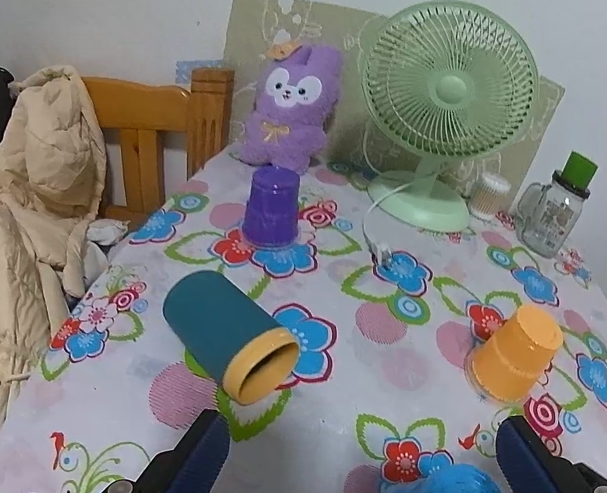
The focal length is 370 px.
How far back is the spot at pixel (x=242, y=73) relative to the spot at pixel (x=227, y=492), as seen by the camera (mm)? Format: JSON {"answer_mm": 406}
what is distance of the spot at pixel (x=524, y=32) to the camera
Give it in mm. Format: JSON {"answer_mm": 464}
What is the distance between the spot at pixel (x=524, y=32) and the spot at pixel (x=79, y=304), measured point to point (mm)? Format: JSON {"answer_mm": 731}
